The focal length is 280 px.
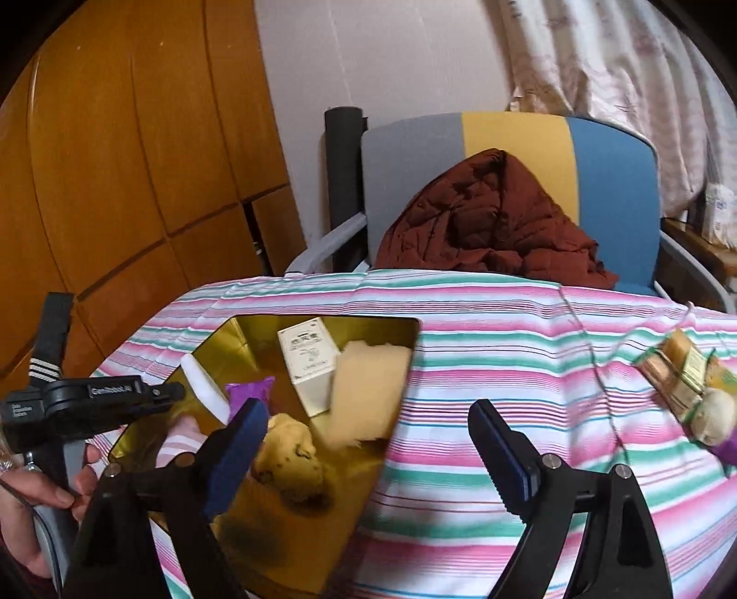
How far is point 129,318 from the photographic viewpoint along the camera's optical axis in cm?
62.3

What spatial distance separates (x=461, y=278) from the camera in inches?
16.93

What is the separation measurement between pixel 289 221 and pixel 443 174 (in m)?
0.833

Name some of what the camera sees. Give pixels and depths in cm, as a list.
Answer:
- striped cloth [507,369]: 26.9 cm

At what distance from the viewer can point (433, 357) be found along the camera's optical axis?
309 millimetres

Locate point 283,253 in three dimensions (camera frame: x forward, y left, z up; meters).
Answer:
(1.305, 0.397, 0.332)

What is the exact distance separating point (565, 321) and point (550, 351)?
63 millimetres

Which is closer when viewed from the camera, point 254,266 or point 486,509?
point 486,509

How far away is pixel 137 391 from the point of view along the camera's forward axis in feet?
0.463

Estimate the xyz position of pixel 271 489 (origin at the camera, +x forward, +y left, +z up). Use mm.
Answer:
(209, 84, -147)

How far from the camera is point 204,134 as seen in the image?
75.9cm

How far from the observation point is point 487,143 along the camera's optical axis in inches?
27.99

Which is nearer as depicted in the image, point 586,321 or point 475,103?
point 586,321

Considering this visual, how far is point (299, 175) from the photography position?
126.6cm

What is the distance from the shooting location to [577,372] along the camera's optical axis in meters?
0.239

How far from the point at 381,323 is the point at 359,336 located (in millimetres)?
33

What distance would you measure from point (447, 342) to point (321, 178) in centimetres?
120.8
